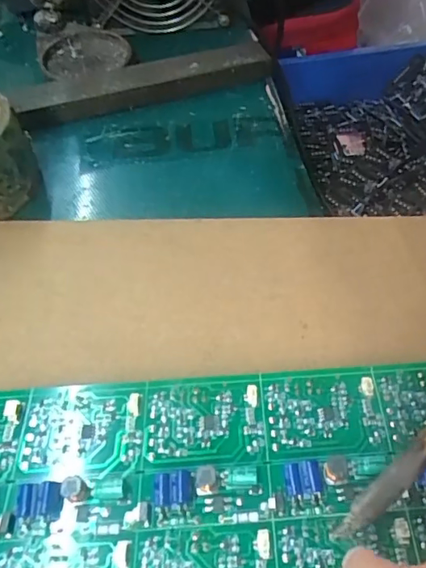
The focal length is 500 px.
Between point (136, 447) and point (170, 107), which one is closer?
point (136, 447)

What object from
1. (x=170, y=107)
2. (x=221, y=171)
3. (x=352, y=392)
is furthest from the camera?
(x=170, y=107)

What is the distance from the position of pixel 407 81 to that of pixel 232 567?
1.022m

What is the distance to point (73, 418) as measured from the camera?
0.200 metres

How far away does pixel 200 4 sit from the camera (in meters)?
0.388

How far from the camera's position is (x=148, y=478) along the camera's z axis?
0.184 metres

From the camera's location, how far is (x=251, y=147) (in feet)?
1.044

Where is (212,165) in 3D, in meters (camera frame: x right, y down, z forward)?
(0.000, -0.075, 0.312)

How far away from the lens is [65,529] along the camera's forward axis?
0.578 ft

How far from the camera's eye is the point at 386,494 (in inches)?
6.26

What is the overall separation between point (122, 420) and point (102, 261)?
3.68 inches

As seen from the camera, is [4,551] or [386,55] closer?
[4,551]

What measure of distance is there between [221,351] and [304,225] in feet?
0.295

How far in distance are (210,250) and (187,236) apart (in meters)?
0.017

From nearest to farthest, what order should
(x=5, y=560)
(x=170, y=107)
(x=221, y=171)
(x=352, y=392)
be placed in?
(x=5, y=560) < (x=352, y=392) < (x=221, y=171) < (x=170, y=107)

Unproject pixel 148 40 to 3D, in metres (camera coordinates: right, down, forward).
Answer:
(-0.053, -0.202, 0.407)

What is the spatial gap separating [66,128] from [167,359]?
193mm

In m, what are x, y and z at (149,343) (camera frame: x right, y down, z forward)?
(-0.029, 0.027, 0.234)

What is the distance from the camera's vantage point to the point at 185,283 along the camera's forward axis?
9.97 inches

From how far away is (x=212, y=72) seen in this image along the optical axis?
348 millimetres

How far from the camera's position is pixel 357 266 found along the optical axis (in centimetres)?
25.3

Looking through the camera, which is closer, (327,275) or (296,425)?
(296,425)

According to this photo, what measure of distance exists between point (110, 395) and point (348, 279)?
126 millimetres
